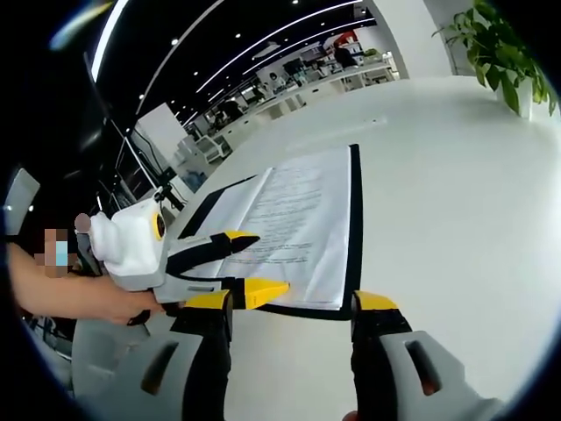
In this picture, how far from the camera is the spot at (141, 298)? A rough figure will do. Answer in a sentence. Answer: The spot at (141, 298) has a depth from the camera of 13 cm.
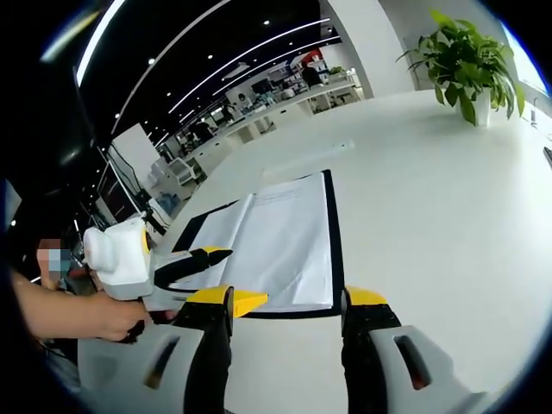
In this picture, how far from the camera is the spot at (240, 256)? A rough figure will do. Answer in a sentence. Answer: The spot at (240, 256) has a depth from the camera of 31 cm.
